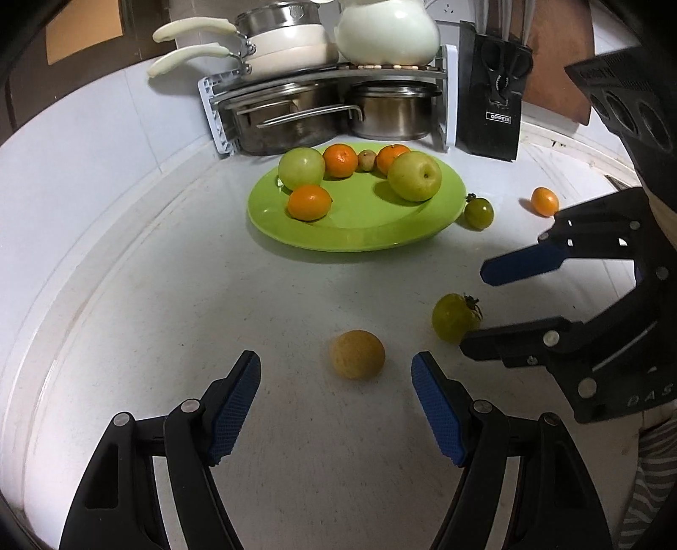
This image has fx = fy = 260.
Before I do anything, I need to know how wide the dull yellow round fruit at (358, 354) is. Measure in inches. 1.2 in
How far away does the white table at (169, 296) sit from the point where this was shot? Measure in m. Depth: 0.201 m.
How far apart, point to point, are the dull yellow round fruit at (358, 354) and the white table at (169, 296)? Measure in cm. It's about 17.9 cm.
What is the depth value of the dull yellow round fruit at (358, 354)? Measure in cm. Its depth is about 12.7 cm.
